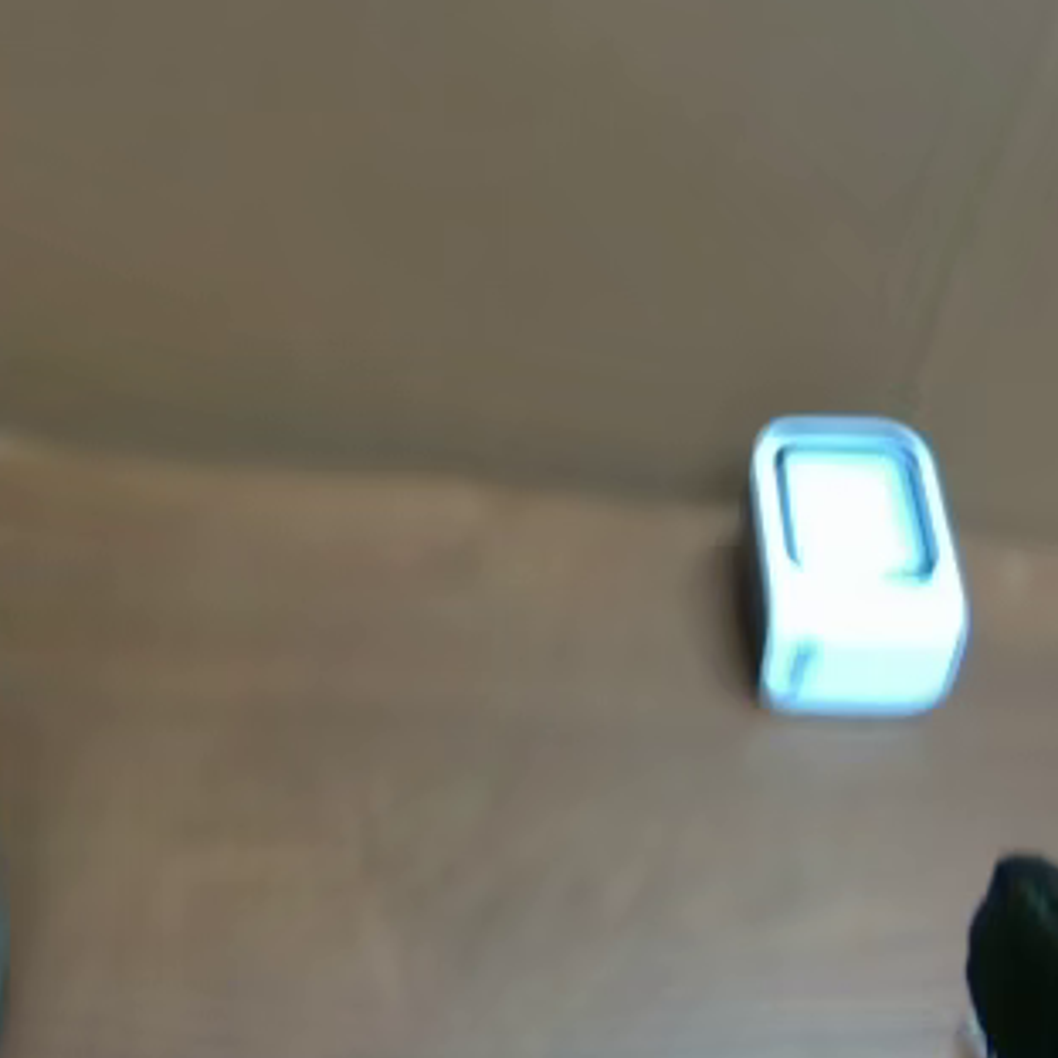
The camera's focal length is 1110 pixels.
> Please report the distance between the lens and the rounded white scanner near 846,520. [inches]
about 21.2 in
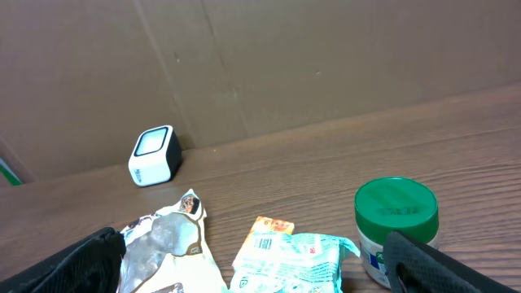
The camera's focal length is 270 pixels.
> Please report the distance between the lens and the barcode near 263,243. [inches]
about 11.0 in
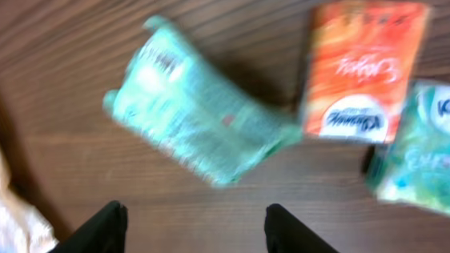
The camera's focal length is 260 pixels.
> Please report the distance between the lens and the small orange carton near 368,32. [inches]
about 5.2 in
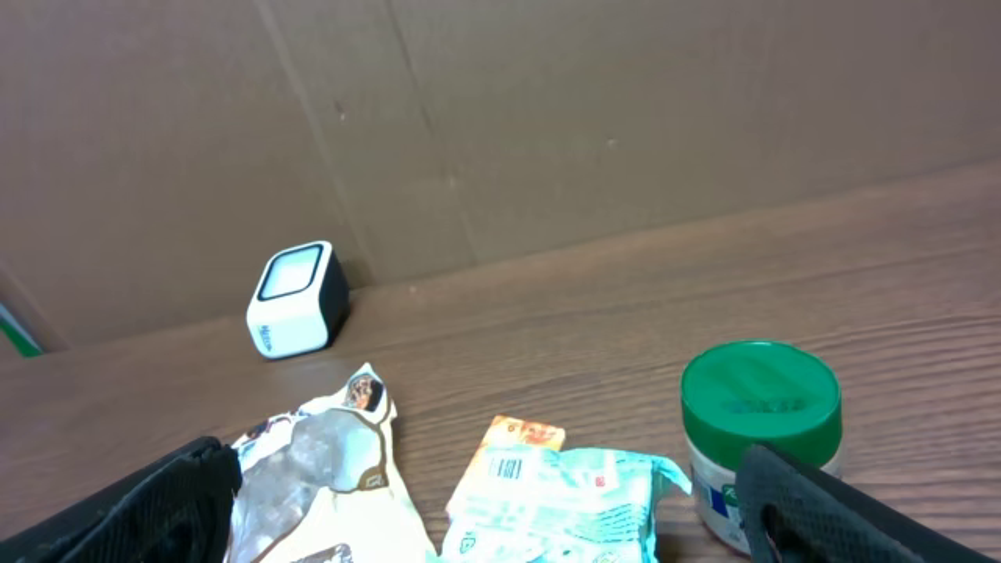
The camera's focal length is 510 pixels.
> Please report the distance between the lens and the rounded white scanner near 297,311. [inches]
about 21.6 in
